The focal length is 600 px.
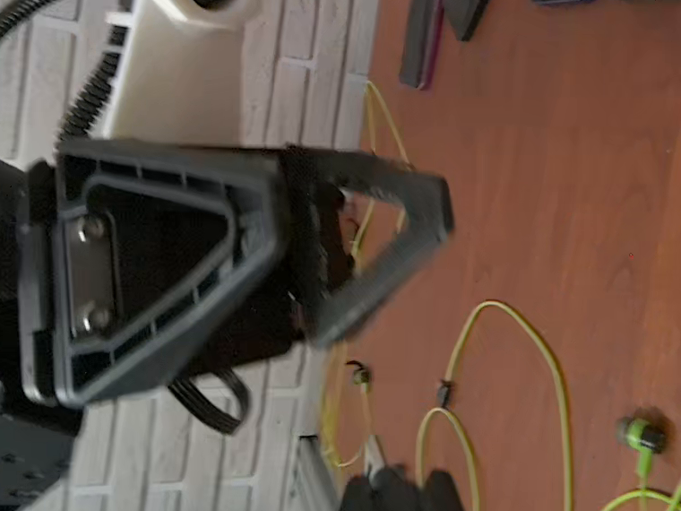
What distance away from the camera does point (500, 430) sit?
1.298 ft

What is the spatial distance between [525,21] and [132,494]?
2.364 ft

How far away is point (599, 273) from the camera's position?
0.306 meters

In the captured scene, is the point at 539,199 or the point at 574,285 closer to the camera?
the point at 574,285

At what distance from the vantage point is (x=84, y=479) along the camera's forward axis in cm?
81.4

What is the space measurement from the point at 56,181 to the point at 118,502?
0.735 meters

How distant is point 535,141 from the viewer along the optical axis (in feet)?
1.208

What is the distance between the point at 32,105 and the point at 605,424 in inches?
26.20

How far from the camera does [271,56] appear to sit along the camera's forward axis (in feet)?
2.460

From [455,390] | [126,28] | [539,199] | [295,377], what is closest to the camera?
[126,28]

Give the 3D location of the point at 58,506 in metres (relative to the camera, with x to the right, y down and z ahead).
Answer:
(-0.332, 0.274, 0.815)

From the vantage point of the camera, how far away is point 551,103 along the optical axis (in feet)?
1.160

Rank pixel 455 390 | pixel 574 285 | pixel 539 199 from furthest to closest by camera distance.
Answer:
pixel 455 390, pixel 539 199, pixel 574 285

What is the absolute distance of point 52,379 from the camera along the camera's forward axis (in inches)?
7.57

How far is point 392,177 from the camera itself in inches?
6.66

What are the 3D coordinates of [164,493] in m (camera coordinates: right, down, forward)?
(-0.217, 0.274, 0.843)

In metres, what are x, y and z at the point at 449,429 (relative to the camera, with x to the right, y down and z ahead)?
(0.084, 0.119, 0.467)

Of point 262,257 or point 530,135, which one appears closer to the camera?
point 262,257

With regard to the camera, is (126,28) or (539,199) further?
(539,199)

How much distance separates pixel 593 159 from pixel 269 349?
0.200 metres

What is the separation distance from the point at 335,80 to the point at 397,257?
0.641 metres

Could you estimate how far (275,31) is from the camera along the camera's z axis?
2.441 ft

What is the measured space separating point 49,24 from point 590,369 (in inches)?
26.00
